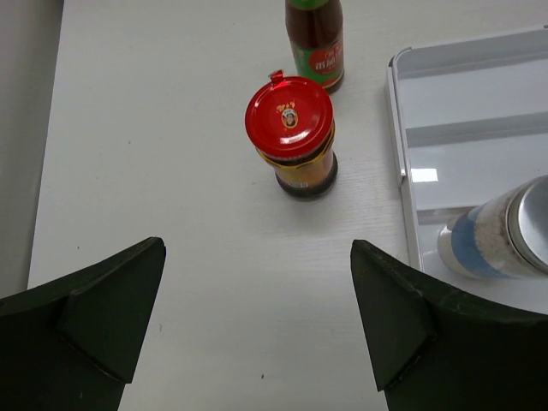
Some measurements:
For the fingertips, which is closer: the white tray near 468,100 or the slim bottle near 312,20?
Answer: The slim bottle
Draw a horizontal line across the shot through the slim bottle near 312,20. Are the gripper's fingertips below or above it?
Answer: Below
